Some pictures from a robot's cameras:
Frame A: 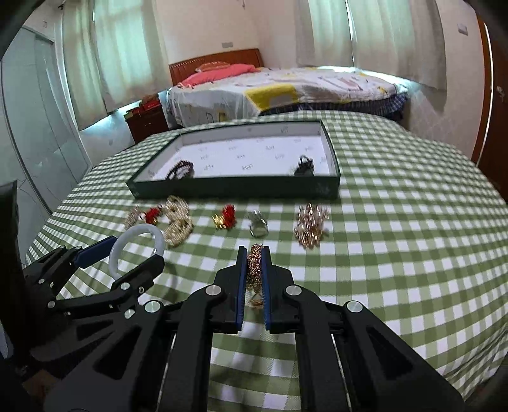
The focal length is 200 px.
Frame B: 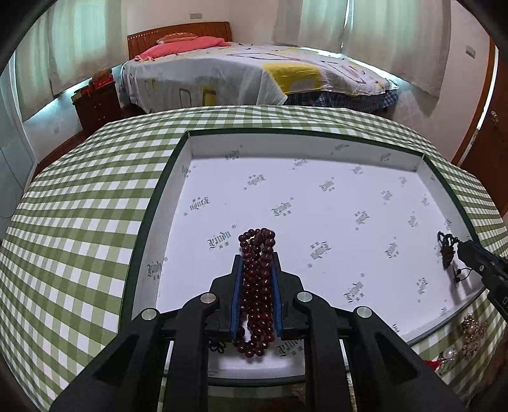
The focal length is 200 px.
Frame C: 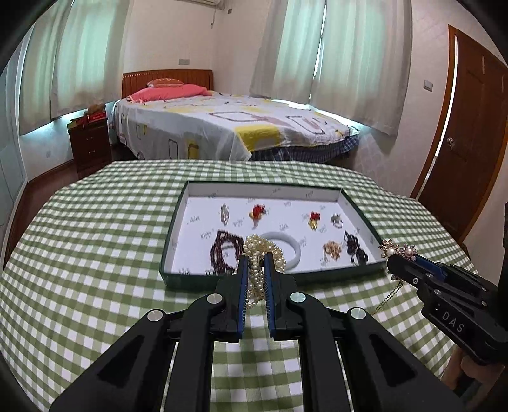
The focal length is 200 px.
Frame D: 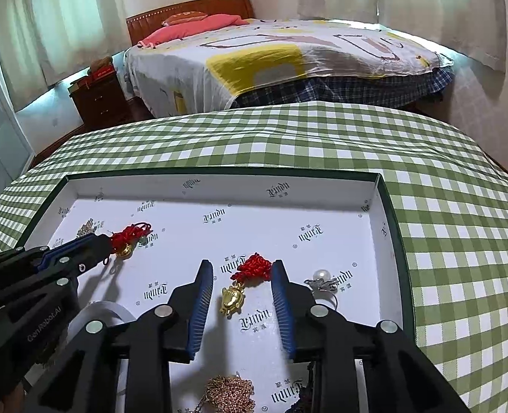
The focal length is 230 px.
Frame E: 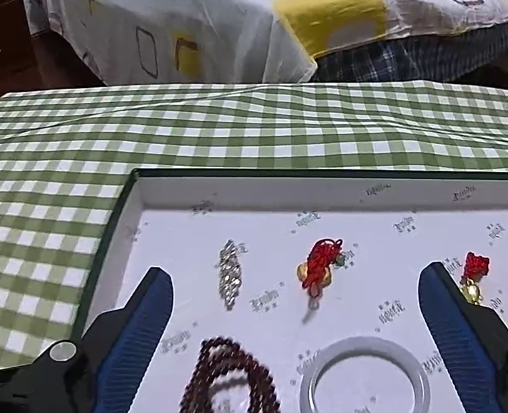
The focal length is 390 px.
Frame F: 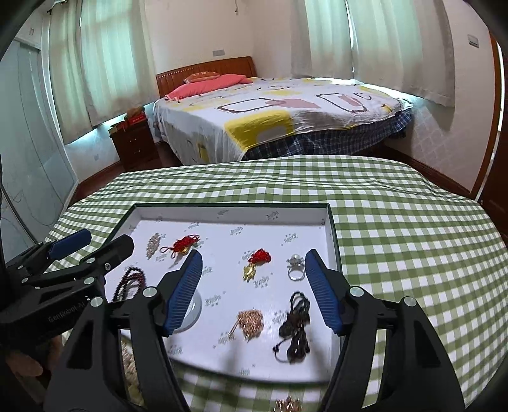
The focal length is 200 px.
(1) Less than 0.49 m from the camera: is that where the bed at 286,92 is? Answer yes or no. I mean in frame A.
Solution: no
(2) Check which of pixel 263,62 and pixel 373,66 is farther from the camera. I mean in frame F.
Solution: Of pixel 263,62 and pixel 373,66, the one sitting further away is pixel 263,62.
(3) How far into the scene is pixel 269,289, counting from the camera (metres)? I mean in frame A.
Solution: The distance from the camera to pixel 269,289 is 0.078 m.
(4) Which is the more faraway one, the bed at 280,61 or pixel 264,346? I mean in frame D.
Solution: As for the bed at 280,61 and pixel 264,346, the farther away is the bed at 280,61.
